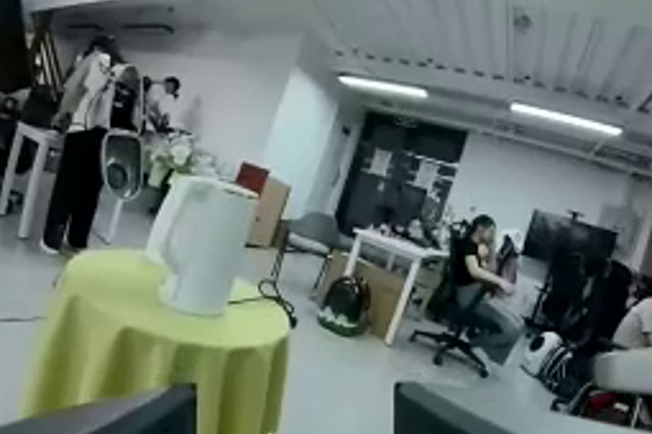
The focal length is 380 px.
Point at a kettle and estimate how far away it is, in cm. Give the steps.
Pixel: (203, 243)
Endpoints: (151, 228), (241, 258)
Span in pixels = √((241 - 151)² + (258 - 228)²) = 95 px
Physical span ≈ 17.5 cm
Depth = focal length × physical span / span in pixels = 380 × 17.5 / 95 = 70.0 cm
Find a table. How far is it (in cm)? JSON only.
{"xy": [154, 348], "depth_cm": 57.7}
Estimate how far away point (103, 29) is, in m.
5.51
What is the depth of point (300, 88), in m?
4.63
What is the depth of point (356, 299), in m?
2.63
